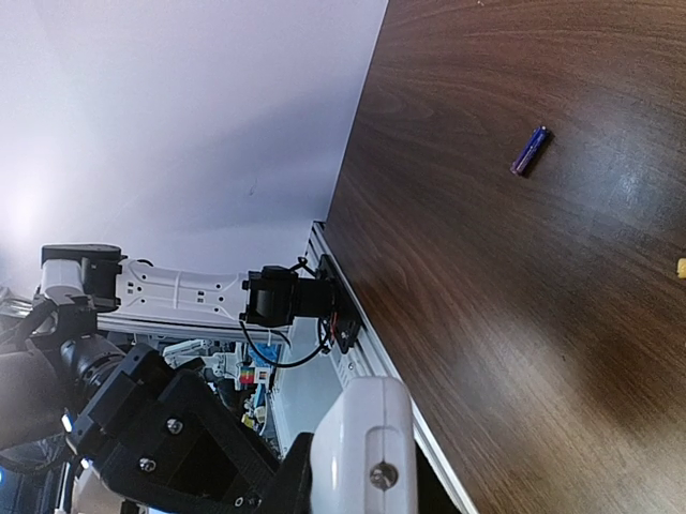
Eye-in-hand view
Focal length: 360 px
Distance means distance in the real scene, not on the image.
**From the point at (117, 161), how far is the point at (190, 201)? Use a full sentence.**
The distance separating the point at (117, 161) and the point at (190, 201) is roughly 167 mm.

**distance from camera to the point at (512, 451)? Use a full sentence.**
The point at (512, 451) lies at roughly 229 mm from the camera.

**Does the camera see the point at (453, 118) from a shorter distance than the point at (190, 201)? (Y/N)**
Y

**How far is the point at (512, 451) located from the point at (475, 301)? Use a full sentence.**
In the real scene, the point at (512, 451) and the point at (475, 301) are separated by 130 mm, point to point.

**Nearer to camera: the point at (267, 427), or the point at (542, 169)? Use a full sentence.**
Of the point at (267, 427) and the point at (542, 169), the shallower in depth is the point at (542, 169).

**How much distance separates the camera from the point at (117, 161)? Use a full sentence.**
Seen from the camera, the point at (117, 161) lies at a depth of 568 mm.

